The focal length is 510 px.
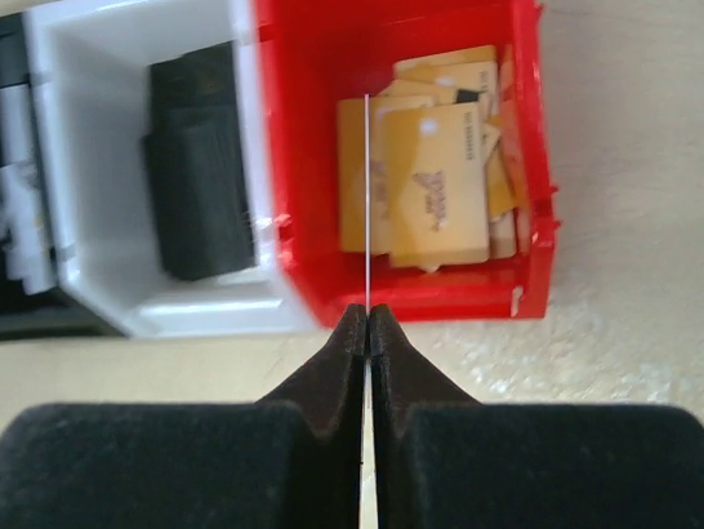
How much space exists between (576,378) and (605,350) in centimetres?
2.2

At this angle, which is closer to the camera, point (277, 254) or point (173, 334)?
point (277, 254)

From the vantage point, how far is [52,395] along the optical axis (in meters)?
0.375

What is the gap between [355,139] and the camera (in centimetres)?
28.2

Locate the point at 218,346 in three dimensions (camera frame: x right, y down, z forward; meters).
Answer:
(-0.087, 0.054, 0.336)

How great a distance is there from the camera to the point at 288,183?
229 millimetres

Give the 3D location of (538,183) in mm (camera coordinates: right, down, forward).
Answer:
(75, -33, 201)

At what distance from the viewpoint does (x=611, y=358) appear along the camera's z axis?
272 mm

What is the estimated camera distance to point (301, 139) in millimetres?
243

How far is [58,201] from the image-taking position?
0.858 feet

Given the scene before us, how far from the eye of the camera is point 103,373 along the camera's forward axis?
361mm

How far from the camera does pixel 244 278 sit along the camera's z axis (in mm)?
303

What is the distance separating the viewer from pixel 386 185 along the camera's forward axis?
0.279 m

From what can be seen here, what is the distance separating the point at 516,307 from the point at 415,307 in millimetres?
49

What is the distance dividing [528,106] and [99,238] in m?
0.226

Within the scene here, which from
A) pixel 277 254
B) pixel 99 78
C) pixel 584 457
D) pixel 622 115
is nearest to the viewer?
pixel 584 457

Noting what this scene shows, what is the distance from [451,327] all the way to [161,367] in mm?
198

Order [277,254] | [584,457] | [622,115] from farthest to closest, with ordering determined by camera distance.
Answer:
[622,115] > [277,254] > [584,457]

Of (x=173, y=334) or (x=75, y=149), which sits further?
(x=173, y=334)

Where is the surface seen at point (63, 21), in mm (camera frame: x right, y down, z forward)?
(-141, -119, 250)

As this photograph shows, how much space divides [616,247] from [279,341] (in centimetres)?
20.6

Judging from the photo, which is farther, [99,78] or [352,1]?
[99,78]

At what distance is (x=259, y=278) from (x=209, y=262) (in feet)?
0.109
